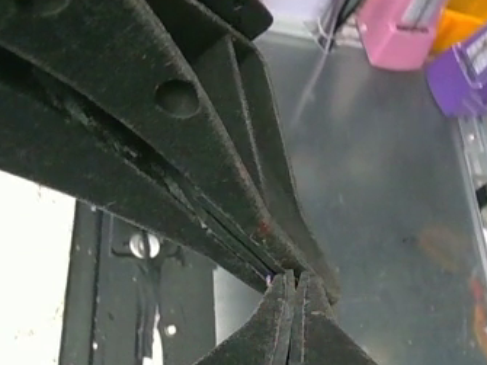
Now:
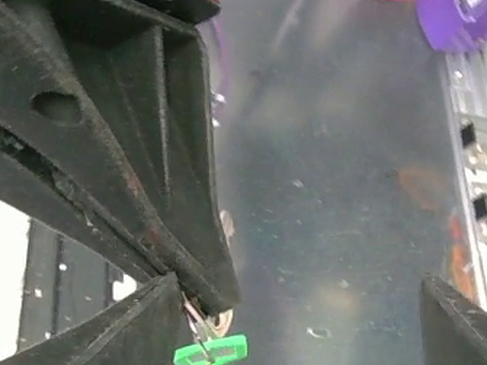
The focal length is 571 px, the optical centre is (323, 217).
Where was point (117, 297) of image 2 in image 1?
out of view
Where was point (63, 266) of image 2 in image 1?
[95, 345]
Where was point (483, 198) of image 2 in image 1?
out of view
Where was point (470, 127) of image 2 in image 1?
[484, 188]
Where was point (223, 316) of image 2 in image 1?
moved
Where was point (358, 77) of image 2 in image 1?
[372, 148]
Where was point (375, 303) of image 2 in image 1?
out of view
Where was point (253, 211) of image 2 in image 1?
hidden
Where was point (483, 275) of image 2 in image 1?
out of view
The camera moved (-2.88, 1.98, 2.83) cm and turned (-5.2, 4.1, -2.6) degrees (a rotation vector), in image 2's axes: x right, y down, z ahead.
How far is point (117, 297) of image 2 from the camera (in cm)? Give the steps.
Same point in image 1: out of view, so can't triangulate
Depth ≈ 53.3 cm
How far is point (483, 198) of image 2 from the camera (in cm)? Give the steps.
Same point in image 1: out of view, so can't triangulate
Depth ≈ 76.5 cm
